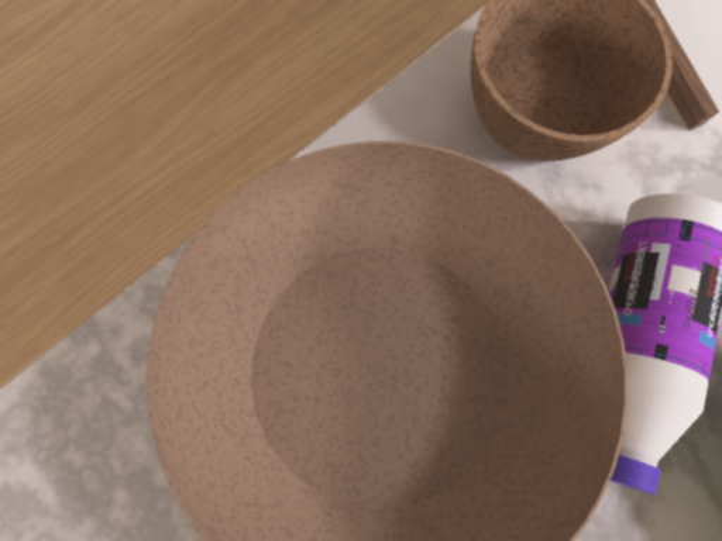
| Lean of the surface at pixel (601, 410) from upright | 13 degrees |
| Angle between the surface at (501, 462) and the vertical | 49 degrees |
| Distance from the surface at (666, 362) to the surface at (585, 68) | 20.8 centimetres |
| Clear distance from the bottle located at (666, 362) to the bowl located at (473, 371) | 1.0 centimetres |
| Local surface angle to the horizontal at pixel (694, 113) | 90 degrees |
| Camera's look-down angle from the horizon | 76 degrees |
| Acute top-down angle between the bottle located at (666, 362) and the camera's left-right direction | 71 degrees |
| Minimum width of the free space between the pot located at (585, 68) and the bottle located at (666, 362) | 3.6 centimetres |
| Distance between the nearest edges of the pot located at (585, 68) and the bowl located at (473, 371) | 4.0 centimetres |
